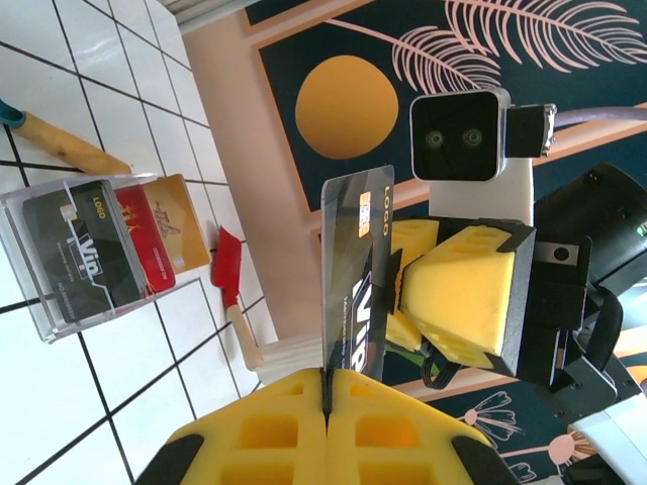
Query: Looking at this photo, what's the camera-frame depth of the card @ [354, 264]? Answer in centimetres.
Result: 10.2 centimetres
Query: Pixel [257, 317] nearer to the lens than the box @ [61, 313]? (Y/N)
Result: N
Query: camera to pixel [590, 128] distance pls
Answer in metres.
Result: 0.607 metres
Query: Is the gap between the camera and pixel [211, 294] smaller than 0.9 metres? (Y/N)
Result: Y
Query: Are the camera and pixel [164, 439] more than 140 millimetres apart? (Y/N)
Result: Y
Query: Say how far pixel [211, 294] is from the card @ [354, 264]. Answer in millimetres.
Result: 442 millimetres
